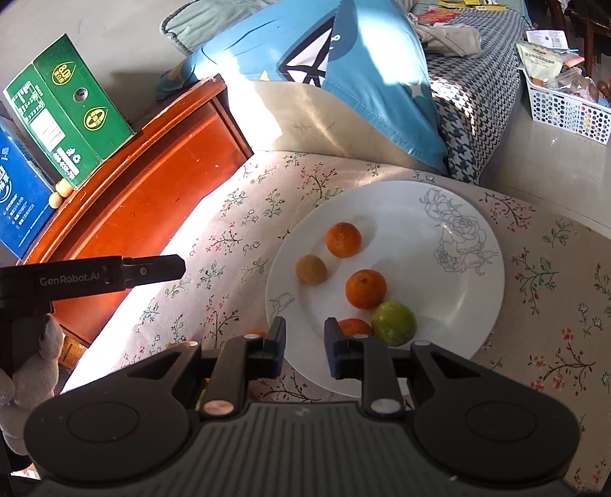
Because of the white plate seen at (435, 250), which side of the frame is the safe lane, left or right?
Left.
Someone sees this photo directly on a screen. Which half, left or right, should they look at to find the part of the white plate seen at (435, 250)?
Right.
